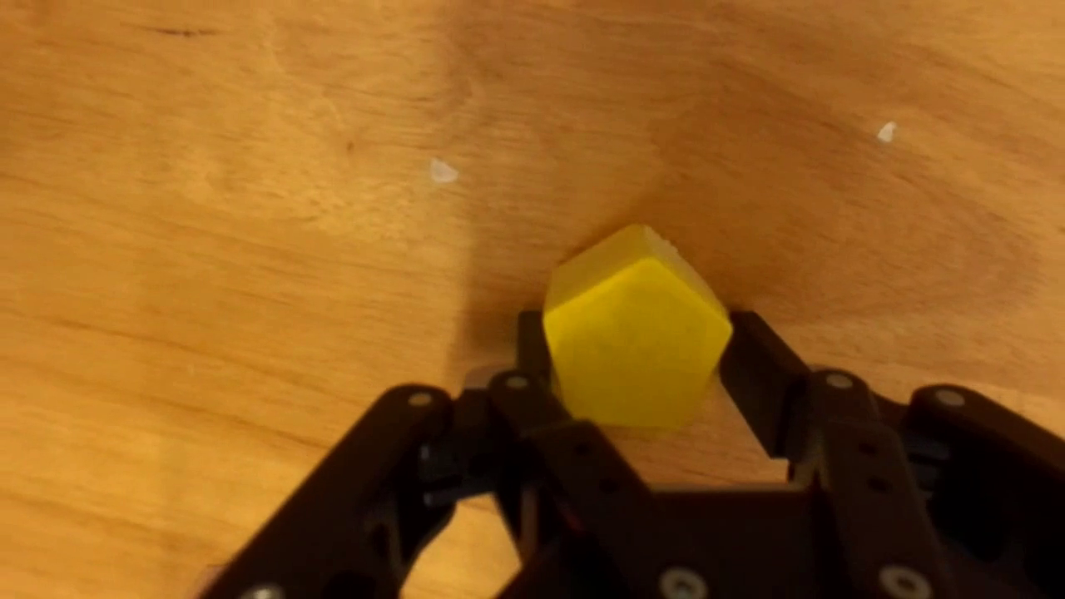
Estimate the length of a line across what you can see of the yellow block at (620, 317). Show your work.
Physical size ≈ 4.8 cm
Opposite edges: (583, 253), (683, 422)
Apparent size = √((683 − 583)² + (422 − 253)²) = 196 px
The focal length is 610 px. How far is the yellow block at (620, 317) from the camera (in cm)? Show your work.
Distance = focal length × physical size / apparent size = 610 × 4.8 / 196 = 14.9 cm
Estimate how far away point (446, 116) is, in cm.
15.5
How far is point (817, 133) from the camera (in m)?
0.15
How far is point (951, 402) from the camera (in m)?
0.12
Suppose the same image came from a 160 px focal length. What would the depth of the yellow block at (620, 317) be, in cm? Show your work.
Distance = focal length × physical size / apparent size = 160 × 4.8 / 196 = 3.9 cm
